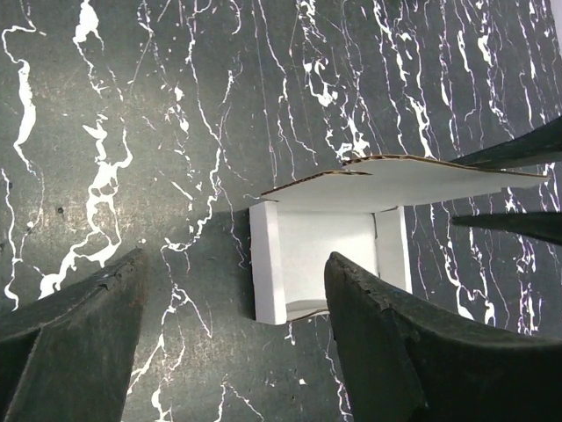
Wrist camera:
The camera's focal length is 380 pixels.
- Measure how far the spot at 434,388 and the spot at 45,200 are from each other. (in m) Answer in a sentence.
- Taking depth into account, the spot at 434,388 and the spot at 45,200 are 0.202 m apart.
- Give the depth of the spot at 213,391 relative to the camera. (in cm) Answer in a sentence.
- The camera is separated from the spot at 213,391 by 23.3 cm.
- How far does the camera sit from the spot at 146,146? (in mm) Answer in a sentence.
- The spot at 146,146 appears at a camera distance of 231 mm.
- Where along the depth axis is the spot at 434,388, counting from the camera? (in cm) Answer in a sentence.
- The depth of the spot at 434,388 is 6.9 cm.
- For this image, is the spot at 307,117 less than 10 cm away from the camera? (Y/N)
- N
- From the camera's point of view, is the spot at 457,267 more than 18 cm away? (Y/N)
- Y
